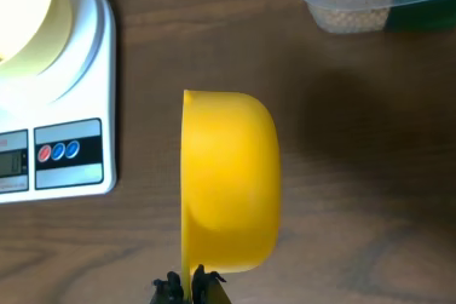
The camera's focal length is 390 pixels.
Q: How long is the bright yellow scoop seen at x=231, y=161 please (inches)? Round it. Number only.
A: 2
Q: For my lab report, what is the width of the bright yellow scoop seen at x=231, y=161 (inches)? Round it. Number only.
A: 1
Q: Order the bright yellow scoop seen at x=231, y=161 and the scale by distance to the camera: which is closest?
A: bright yellow scoop
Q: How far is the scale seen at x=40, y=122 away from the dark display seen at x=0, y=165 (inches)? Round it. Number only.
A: 2
